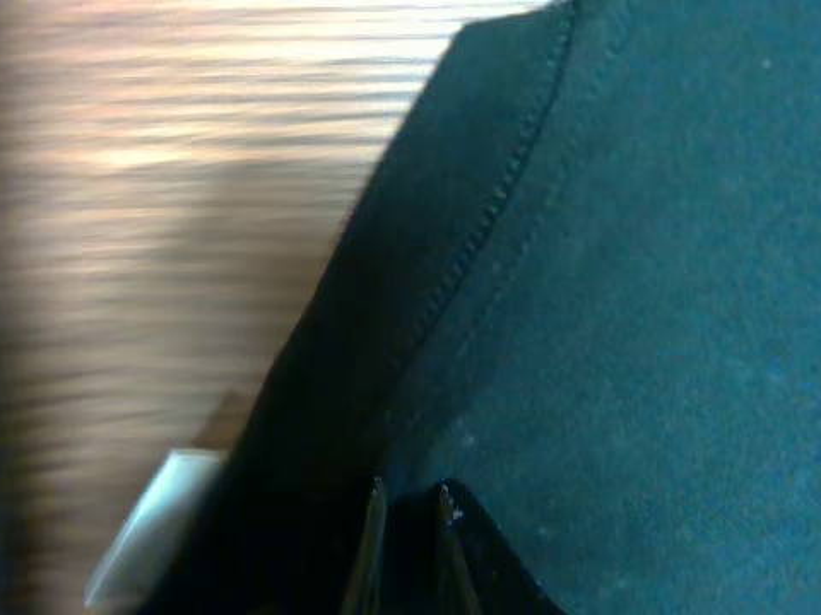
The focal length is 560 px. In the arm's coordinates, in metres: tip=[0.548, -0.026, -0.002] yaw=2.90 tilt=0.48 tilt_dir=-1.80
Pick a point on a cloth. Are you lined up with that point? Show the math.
Cloth: at (628, 325)
Spot straight below the gripper: (407, 505)
Offset right in the picture ≈ 0.038 m
Offset up in the picture ≈ 0.031 m
Picture right, in the arm's axes = (cos(yaw), sin(yaw)) = (cos(2.90), sin(2.90)) = (-0.971, 0.239)
Picture up, in the arm's axes = (-sin(yaw), cos(yaw)) = (-0.239, -0.971)
Move = offset right * picture right + offset up * picture up = 0.038 * (-0.971, 0.239) + 0.031 * (-0.239, -0.971) = (-0.044, -0.021) m
New position = tip + move = (0.548, -0.026) + (-0.044, -0.021) = (0.504, -0.047) m
Length of the move = sqrt((-0.044)^2 + (-0.021)^2) = 0.049 m
Lined up (within 0.02 m)? 0.049 >= 0.02, so no
